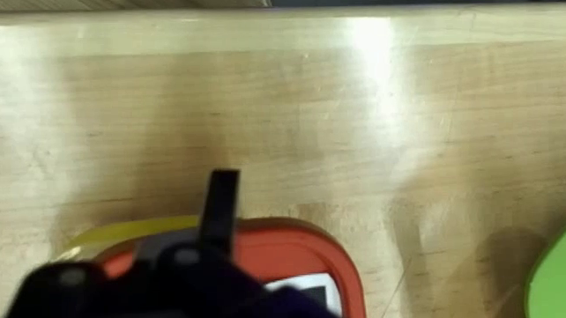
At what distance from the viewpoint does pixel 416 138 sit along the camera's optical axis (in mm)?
341

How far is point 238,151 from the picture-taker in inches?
12.62

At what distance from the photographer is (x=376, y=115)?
1.096ft

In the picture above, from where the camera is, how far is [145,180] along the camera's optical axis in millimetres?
313

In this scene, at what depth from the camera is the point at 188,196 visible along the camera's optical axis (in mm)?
318

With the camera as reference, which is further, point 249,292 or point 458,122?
point 458,122

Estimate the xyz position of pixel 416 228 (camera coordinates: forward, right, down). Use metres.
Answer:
(0.349, 0.072, 0.038)

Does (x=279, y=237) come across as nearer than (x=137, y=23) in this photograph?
Yes

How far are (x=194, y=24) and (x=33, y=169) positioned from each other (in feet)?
0.327

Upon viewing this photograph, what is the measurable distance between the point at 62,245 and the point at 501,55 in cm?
24.5

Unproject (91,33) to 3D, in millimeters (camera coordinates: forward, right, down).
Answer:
(296, -88, -57)

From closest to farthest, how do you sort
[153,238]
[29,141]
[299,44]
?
[153,238], [29,141], [299,44]

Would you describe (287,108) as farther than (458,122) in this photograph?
No

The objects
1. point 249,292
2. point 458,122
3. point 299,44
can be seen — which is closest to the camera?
point 249,292

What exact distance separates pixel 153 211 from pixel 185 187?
19 mm

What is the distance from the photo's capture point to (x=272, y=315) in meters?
0.093

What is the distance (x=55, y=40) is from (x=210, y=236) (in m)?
0.201

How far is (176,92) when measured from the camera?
1.014 ft

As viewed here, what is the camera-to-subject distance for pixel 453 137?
346mm

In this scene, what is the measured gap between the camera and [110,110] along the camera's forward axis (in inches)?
11.96

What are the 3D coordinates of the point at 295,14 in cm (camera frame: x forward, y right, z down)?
(31.8, 0.6, -7.2)

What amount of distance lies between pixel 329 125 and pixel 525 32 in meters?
0.122

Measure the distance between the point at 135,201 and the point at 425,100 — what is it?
0.157m
